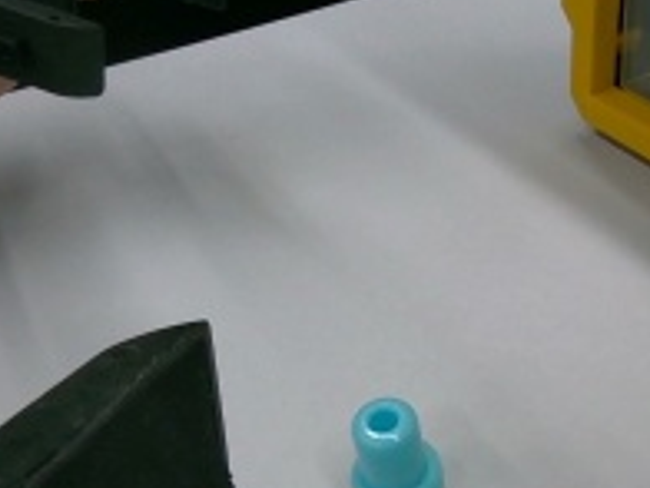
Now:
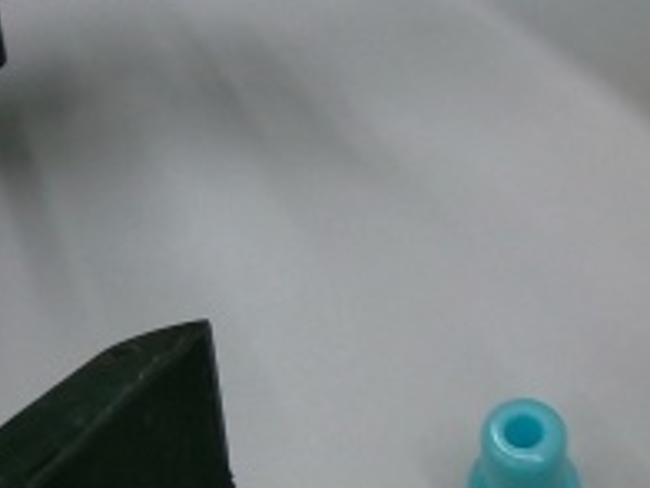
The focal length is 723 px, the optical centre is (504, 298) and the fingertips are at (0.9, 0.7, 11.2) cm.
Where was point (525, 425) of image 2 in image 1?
[385, 415]
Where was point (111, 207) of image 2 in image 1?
[67, 273]
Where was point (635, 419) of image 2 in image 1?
[496, 419]
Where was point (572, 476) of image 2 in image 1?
[432, 457]
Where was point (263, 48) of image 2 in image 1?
[202, 135]
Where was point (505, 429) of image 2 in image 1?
[370, 419]
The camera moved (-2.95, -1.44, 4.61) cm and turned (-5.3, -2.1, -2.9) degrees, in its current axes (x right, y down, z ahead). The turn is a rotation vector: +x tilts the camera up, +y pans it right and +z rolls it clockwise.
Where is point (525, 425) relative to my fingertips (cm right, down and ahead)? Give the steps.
Same point in image 1: (385, 415)
Lens distortion: small
With the camera's turn undone = (385, 415) rotated by (5.3, 2.1, 2.9) degrees = (409, 341)
Shift in x = 409 − 525 = -116 px
Pixels from centre = 409 − 504 = -95 px
Depth = (focal length × move right − pixels from centre × move ahead) ÷ shift = (723 × (-2.95) − (-95) × 4.61) ÷ (-116) = (-2132.85 − (-437.95)) ÷ (-116) = -1694.9 ÷ (-116) = 14.6 cm
Right of the camera = (x − centre x) × depth ÷ focal length = (525 − 504) × 14.6 ÷ 723 = 0.4 cm
Down from the camera = (y − centre y) × depth ÷ focal length = (425 − 298) × 14.6 ÷ 723 = 2.6 cm
Offset = (right, down, depth) − fingertips = (0.4, 2.6, 14.6) − (0.9, 0.7, 11.2) = (-0.5, 1.9, 3.4) cm
Would the fingertips close on that exact spot? no
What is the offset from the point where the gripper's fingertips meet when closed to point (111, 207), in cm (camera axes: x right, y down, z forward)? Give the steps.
Same point in image 1: (67, 273)
Lens distortion: small
With the camera's turn undone = (67, 273) rotated by (5.3, 2.1, 2.9) degrees = (102, 186)
Shift in y = 186 − 207 = -21 px
Pixels from centre = 186 − 298 = -112 px
Depth = (focal length × move down − pixels from centre × move ahead) ÷ shift = (723 × (-1.44) − (-112) × 4.61) ÷ (-21) = (-1041.12 − (-516.32)) ÷ (-21) = -524.8 ÷ (-21) = 25.0 cm
Right of the camera = (x − centre x) × depth ÷ focal length = (111 − 504) × 25.0 ÷ 723 = -13.6 cm
Down from the camera = (y − centre y) × depth ÷ focal length = (207 − 298) × 25.0 ÷ 723 = -3.1 cm
Offset = (right, down, depth) − fingertips = (-13.6, -3.1, 25.0) − (0.9, 0.7, 11.2) = (-14.5, -3.8, 13.8) cm
Would the fingertips close on that exact spot? no
